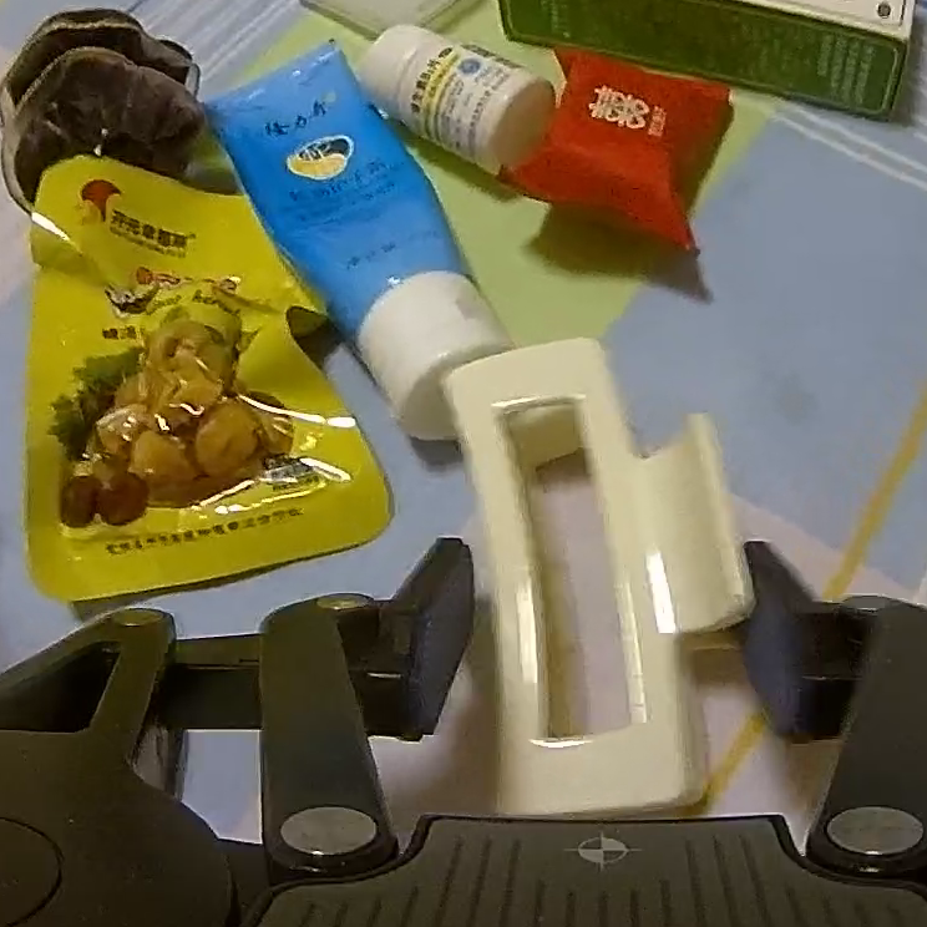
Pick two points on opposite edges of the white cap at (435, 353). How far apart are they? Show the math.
Real span ≈ 2.6 cm
Endpoints: (381, 388), (495, 316)
Apparent span = √((495 - 381)² + (388 - 316)²) = 135 px
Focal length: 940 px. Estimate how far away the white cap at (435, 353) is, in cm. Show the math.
Depth = focal length × real span / apparent span = 940 × 2.6 / 135 = 18.1 cm
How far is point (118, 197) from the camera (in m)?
0.200
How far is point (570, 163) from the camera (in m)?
0.201
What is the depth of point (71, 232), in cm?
19.0
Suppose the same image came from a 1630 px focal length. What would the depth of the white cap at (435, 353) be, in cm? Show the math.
Depth = focal length × real span / apparent span = 1630 × 2.6 / 135 = 31.4 cm
